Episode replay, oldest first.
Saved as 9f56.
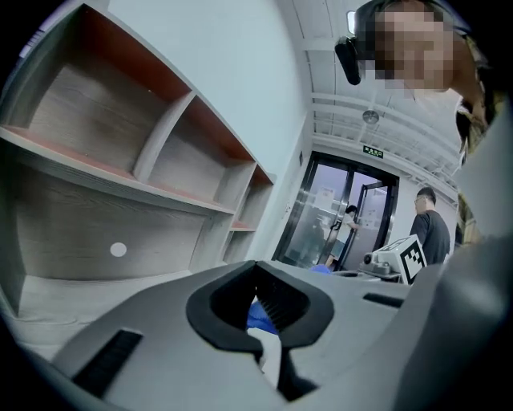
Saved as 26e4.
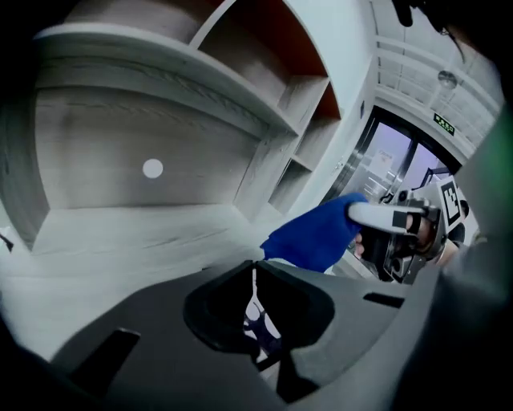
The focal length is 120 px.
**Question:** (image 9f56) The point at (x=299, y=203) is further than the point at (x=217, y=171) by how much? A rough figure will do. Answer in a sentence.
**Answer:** The distance from the camera to the point at (x=299, y=203) minus the distance to the point at (x=217, y=171) comes out to 1.79m.

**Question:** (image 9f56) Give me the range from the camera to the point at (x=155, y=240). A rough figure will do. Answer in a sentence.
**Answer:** The point at (x=155, y=240) appears at a camera distance of 0.33m.

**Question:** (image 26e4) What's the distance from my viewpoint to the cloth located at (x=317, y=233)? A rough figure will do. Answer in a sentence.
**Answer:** Looking through the camera, the cloth located at (x=317, y=233) is about 0.14m away.

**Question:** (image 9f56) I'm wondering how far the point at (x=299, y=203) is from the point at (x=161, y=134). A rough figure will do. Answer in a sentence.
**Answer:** Measured in 3D, the distance from the point at (x=161, y=134) to the point at (x=299, y=203) is 2.33m.

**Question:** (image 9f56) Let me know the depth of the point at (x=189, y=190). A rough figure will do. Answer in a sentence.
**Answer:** The point at (x=189, y=190) is at a depth of 0.39m.

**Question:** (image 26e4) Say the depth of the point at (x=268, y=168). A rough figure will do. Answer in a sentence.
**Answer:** The point at (x=268, y=168) lies at roughly 0.37m from the camera.

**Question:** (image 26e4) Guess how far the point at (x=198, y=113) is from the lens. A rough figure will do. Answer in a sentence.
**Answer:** The scene depth at the point at (x=198, y=113) is 0.23m.

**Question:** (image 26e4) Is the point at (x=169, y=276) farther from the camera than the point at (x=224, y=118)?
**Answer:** no

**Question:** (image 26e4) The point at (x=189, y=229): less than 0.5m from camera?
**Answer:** yes

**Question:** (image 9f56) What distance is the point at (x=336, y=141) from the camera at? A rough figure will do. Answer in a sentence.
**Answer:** The point at (x=336, y=141) sits 1.74m from the camera.

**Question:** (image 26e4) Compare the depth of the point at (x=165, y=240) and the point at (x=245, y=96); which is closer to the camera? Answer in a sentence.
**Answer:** Of the point at (x=245, y=96) and the point at (x=165, y=240), the one nearer the lens is the point at (x=245, y=96).

